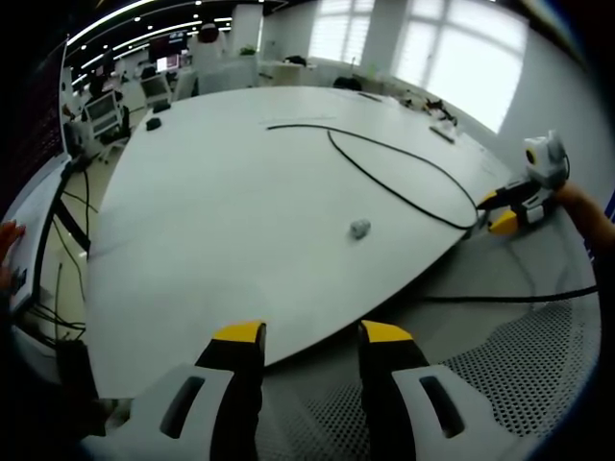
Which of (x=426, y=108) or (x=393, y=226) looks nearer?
(x=393, y=226)

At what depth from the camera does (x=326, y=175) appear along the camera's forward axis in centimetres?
39.3

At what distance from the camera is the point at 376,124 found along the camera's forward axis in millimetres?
690

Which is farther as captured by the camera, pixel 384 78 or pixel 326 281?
pixel 384 78

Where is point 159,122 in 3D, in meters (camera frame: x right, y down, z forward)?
(-0.543, -0.392, 0.496)

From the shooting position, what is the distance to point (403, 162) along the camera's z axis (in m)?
0.500

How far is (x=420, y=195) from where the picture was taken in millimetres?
408

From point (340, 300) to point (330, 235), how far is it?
0.098m

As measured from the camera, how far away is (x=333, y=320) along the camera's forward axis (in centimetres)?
21.6

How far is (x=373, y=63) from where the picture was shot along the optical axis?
1977 mm

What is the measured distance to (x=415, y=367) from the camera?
0.200 ft

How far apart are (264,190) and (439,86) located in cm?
252.9

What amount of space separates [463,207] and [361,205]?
31.7 cm

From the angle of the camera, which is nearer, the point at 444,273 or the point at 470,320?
the point at 470,320

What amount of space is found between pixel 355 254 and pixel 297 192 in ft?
0.480

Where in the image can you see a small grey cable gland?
(359,228)

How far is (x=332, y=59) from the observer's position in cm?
247.4

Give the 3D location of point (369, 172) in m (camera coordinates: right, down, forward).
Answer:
(0.131, -0.134, 0.429)
